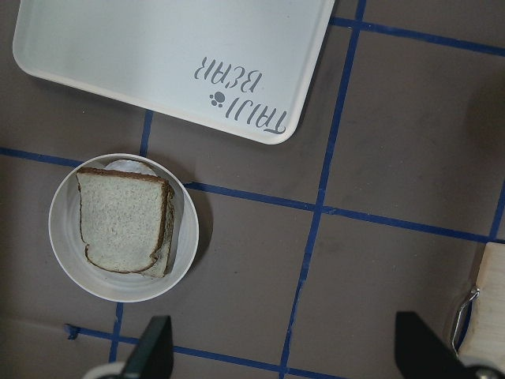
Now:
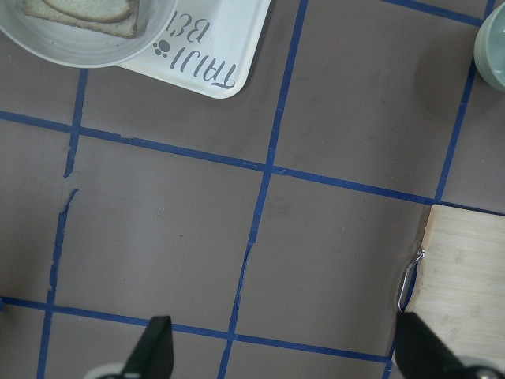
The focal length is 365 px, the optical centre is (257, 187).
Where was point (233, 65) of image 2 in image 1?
[284, 111]
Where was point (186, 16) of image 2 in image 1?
[240, 68]
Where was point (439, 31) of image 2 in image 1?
[491, 69]
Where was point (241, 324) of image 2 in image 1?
[292, 358]
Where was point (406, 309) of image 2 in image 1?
[460, 348]
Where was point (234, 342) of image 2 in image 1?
[286, 375]
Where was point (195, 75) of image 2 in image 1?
[248, 123]
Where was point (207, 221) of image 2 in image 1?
[259, 259]
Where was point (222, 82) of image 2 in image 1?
[273, 128]
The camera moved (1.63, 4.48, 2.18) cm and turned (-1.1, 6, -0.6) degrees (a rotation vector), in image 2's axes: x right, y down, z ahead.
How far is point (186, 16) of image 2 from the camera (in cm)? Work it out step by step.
Same point in image 1: (240, 68)
Lens distortion: small
With the camera's turn undone = (240, 68) rotated by (1.1, -6, 0.6) degrees = (202, 59)
Shift in y = 59 − 16 = 43 px
Pixels from centre = 59 − 187 = -128 px
Depth = (focal length × move down − pixels from centre × move ahead) / shift = (365 × 4.48 − (-128) × 2.18) / 43 = (1635.2 − (-279.04)) / 43 = 1914.24 / 43 = 44.5 cm
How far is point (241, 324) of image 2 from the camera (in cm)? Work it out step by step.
Same point in image 1: (292, 358)
Lens distortion: small
With the camera's turn undone = (292, 358) rotated by (1.1, -6, 0.6) degrees = (252, 349)
Shift in y = 349 − 324 = 25 px
Pixels from centre = 349 − 187 = 162 px
Depth = (focal length × move down − pixels from centre × move ahead) / shift = (365 × 4.48 − 162 × 2.18) / 25 = (1635.2 − 353.16) / 25 = 1282.04 / 25 = 51.3 cm
